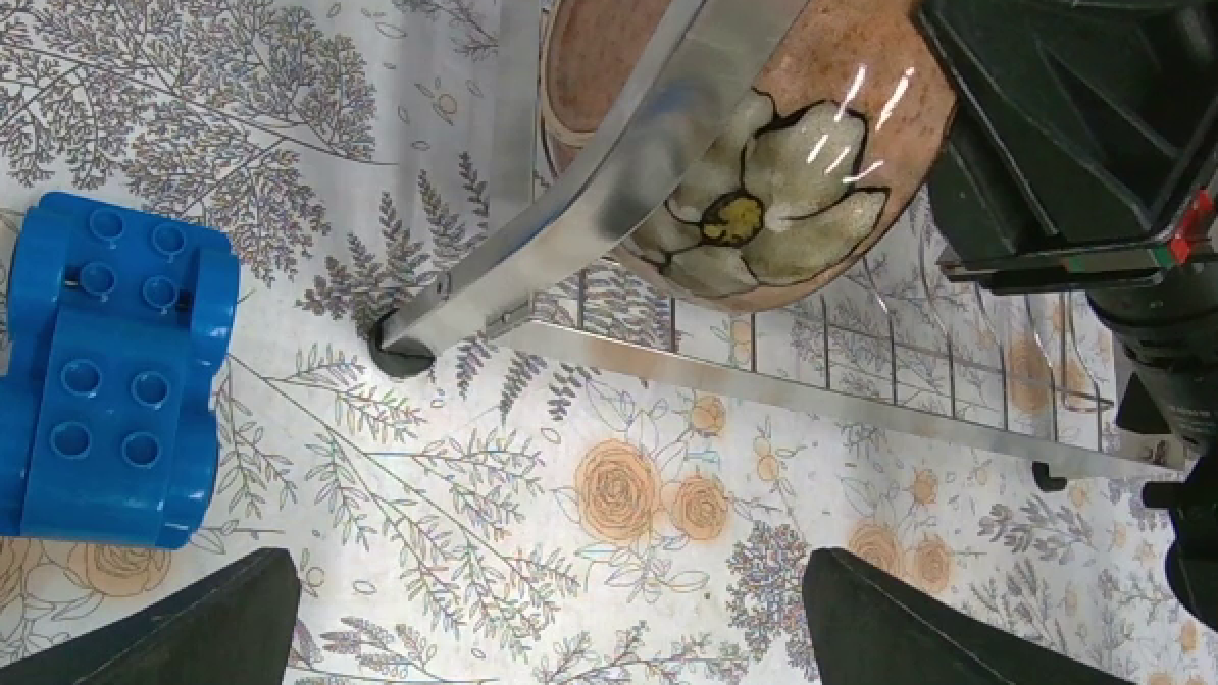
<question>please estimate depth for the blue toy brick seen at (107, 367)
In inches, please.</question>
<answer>Close to 8.8 inches.</answer>
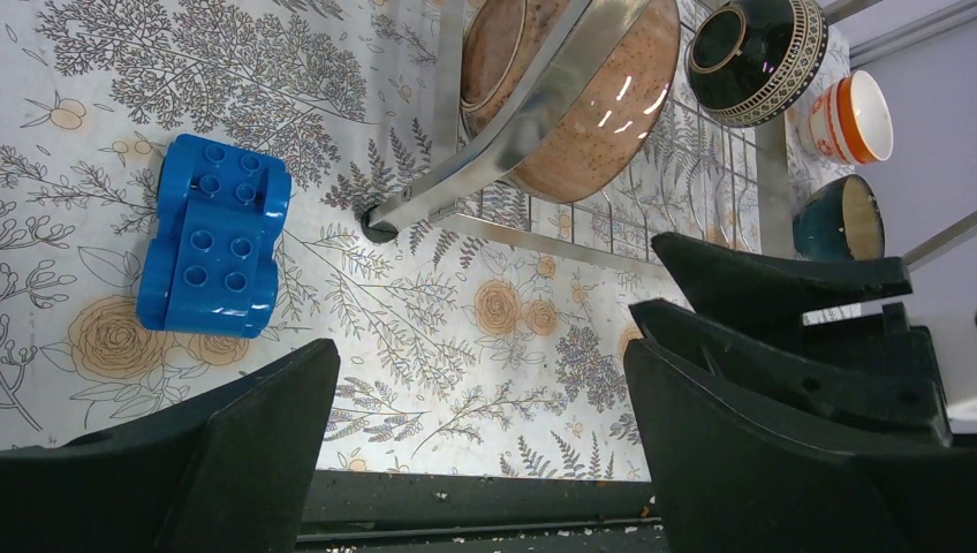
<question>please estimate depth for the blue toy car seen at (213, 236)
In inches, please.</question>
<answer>Close to 8.7 inches.</answer>
